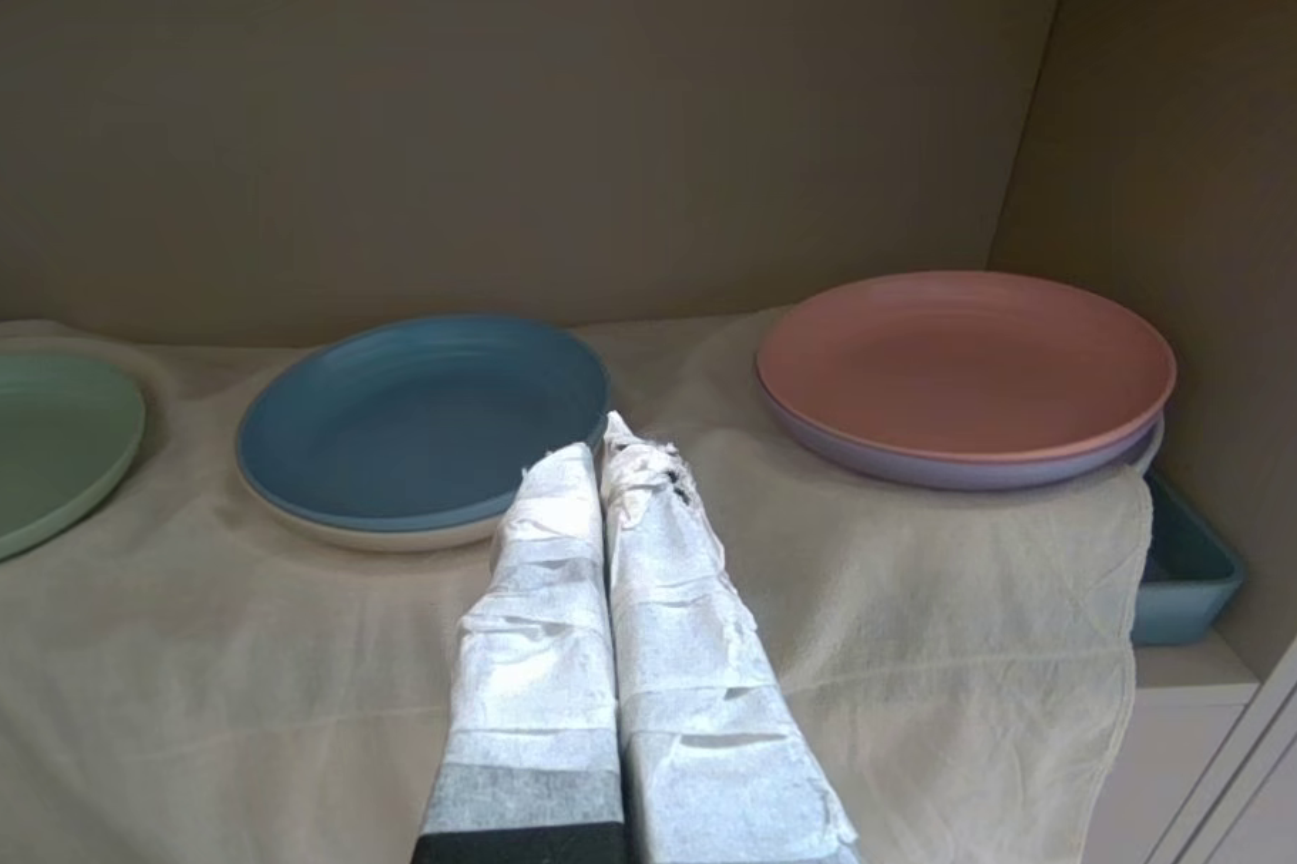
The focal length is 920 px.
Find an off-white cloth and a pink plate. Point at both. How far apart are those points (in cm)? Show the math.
Off-white cloth: pixel (98, 738), depth ~ 41.4 cm
Pink plate: pixel (947, 365), depth ~ 50.9 cm
Gap across the image ~ 46.8 cm
Depth gap = 50.9 - 41.4 = 9.5 cm
Straight-line distance = sqrt(gap across the image**2 + depth gap**2) = sqrt(46.8**2 + 9.5**2) = 47.8 cm
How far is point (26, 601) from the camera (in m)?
0.42
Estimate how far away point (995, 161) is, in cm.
60.7
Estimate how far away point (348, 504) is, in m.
0.44
